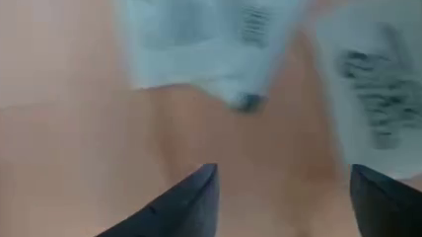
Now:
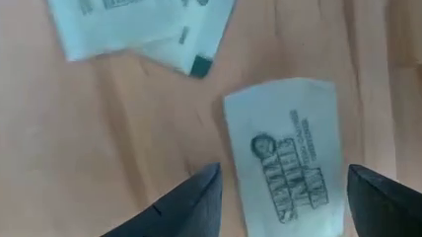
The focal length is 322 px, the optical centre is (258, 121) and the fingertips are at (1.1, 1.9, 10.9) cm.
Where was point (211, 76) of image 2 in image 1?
[260, 113]
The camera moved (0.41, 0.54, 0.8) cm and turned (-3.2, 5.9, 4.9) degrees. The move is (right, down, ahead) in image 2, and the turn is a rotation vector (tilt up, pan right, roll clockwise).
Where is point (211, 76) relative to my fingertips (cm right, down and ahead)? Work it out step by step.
Same point in image 1: (260, 113)
Lens distortion: small
With the camera's turn undone = (260, 113) rotated by (3.2, -5.9, -4.9) degrees = (225, 96)
Disparity in y = 96 − 76 = 20 px
Pixels from centre = 96 − 121 = -25 px
Depth = (focal length × move down − pixels from centre × move ahead) ÷ disparity = (322 × 0.54 − (-25) × 0.8) ÷ 20 = (173.88 − (-20)) ÷ 20 = 193.88 ÷ 20 = 9.7 cm
Right of the camera = (x − centre x) × depth ÷ focal length = (211 − 258) × 9.7 ÷ 322 = -1.4 cm
Down from the camera = (y − centre y) × depth ÷ focal length = (76 − 121) × 9.7 ÷ 322 = -1.4 cm
From the fingertips = (right, down, depth) − fingertips = (-1.4, -1.4, 9.7) − (1.1, 1.9, 10.9) = (-2.5, -3.3, -1.2) cm
If I closed now, would that point be between the fingertips? no
